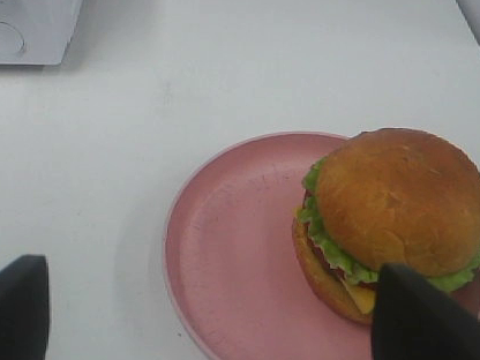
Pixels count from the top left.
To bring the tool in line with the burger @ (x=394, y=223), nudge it right.
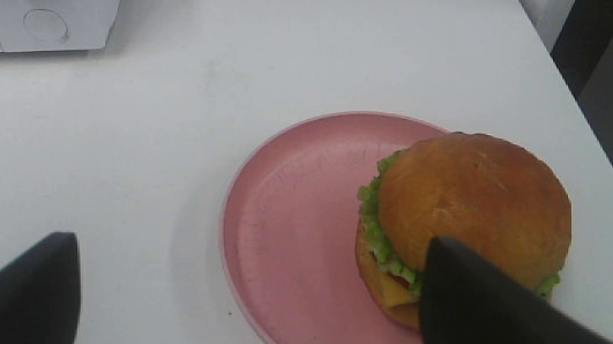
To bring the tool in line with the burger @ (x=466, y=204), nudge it right.
